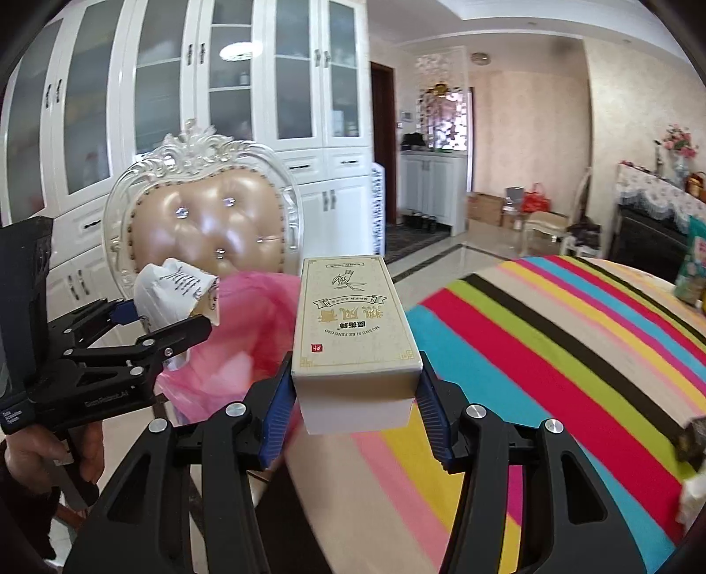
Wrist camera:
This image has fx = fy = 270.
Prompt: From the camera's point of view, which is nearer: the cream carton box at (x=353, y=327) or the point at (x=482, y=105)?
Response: the cream carton box at (x=353, y=327)

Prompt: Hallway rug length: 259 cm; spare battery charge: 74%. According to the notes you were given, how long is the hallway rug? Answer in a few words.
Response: 259 cm

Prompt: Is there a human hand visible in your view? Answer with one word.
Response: Yes

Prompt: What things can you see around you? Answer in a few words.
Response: Box, striped cloth, tufted chair, pink bag, white cabinets, flowers

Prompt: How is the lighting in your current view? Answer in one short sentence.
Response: The room is evenly and brightly lit.

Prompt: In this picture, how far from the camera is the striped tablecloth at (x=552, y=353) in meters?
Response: 0.272m

